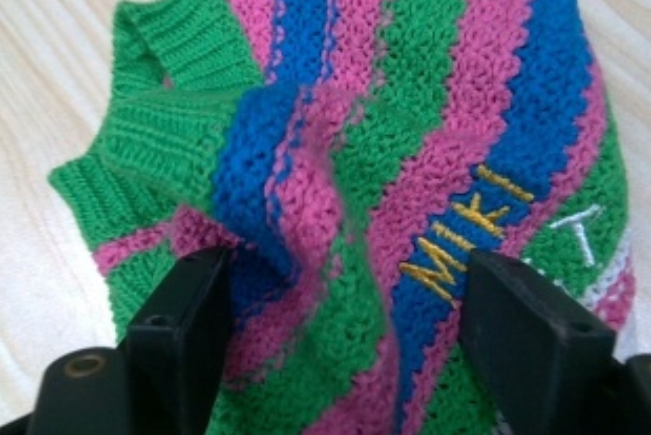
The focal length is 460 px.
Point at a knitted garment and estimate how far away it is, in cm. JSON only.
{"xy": [353, 135], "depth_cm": 9.6}
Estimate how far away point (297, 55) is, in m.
0.117
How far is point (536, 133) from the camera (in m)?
0.095
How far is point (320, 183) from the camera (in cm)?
8.3
